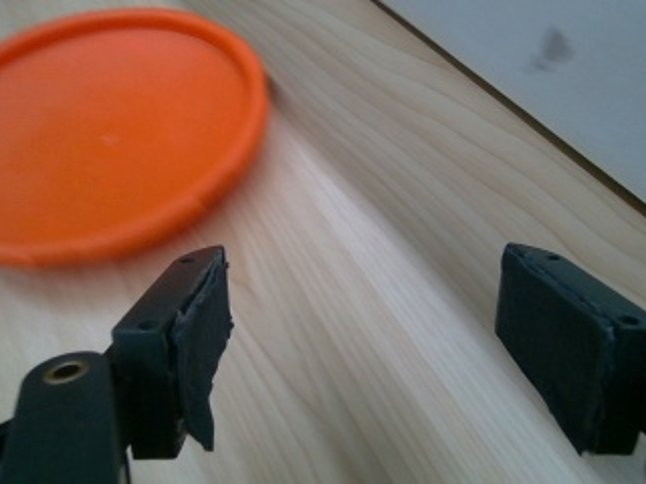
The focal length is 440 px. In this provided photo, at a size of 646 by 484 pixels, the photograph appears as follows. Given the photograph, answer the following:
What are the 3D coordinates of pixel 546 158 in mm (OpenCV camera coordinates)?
(93, -35, 181)

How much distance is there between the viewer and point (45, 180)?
18.8cm

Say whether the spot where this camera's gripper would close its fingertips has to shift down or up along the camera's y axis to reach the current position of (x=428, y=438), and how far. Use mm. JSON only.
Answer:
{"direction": "down", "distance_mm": 52}

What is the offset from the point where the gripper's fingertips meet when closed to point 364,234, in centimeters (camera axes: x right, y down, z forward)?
(0.6, -0.9, 5.5)

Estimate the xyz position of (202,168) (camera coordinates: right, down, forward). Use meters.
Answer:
(-0.050, -0.031, 0.185)

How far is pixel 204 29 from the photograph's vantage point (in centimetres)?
22.2

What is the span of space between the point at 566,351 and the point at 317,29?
0.701ft

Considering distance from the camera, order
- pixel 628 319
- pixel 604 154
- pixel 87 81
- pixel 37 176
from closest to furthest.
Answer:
pixel 628 319, pixel 604 154, pixel 37 176, pixel 87 81

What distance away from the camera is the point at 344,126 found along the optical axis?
0.649ft

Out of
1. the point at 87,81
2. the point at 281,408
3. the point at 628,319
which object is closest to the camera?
the point at 628,319

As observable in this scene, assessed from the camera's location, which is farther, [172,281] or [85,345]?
[85,345]

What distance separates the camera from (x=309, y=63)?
222 millimetres

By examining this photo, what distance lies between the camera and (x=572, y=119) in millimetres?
167

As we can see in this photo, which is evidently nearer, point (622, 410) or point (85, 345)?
point (622, 410)

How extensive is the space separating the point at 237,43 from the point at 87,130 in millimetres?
81

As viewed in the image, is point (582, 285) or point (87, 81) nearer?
point (582, 285)

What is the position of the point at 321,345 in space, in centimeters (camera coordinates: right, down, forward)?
(0.0, 3.5, 14.6)

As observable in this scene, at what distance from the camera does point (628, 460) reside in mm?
103

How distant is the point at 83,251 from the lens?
0.158m

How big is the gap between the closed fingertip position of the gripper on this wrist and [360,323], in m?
0.043

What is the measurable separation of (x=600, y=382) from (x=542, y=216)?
11.1 cm

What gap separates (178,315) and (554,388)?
0.068 m

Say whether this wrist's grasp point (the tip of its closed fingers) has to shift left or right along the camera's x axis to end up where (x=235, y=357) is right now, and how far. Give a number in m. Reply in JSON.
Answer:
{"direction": "left", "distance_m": 0.039}

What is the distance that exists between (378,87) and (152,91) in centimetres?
11.0

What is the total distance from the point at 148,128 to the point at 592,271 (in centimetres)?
19.3

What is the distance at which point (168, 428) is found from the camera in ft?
0.224

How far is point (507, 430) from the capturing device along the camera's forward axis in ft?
0.426
